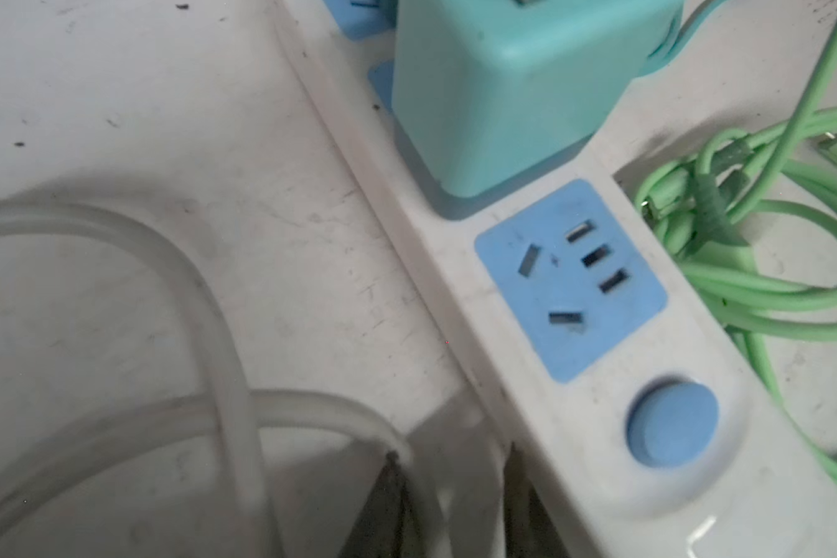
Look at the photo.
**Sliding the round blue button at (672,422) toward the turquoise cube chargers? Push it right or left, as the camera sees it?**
left

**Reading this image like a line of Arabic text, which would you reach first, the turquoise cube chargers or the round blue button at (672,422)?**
the round blue button

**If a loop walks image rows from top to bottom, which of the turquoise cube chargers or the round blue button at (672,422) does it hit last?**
the round blue button

